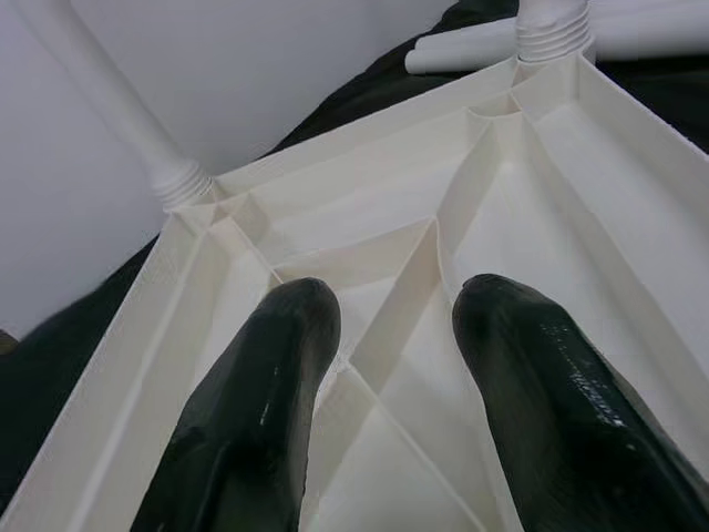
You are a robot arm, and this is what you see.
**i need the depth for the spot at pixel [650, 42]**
About 29.5 cm from the camera.

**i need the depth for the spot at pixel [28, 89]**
About 34.6 cm from the camera.

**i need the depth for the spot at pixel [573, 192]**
About 20.1 cm from the camera.

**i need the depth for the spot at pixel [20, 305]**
About 39.0 cm from the camera.

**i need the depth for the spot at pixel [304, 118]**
About 50.6 cm from the camera.

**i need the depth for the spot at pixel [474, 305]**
About 9.0 cm from the camera.

